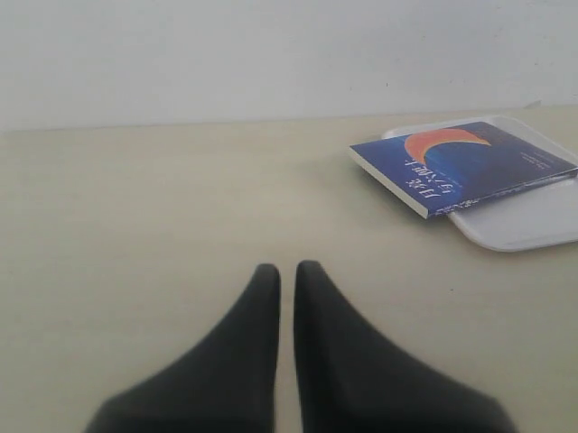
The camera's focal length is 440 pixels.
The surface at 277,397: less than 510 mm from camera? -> yes
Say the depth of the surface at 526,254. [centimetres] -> 40.0 cm
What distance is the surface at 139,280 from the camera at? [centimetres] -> 39.5 cm
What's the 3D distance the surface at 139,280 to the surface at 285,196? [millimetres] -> 182 mm
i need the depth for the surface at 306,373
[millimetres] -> 96 mm
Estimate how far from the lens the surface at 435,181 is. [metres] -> 0.466 m
